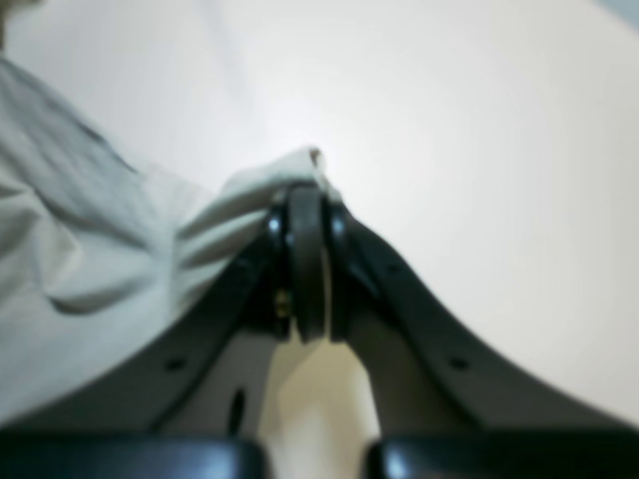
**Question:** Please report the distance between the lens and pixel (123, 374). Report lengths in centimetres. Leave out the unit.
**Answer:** 5.7

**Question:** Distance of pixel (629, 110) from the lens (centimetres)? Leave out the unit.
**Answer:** 25.7

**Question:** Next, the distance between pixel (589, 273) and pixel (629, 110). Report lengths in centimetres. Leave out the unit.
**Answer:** 12.7

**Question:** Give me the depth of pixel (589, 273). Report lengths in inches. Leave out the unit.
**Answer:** 9.1

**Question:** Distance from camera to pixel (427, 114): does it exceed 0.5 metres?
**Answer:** no

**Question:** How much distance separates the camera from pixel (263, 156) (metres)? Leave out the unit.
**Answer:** 0.248

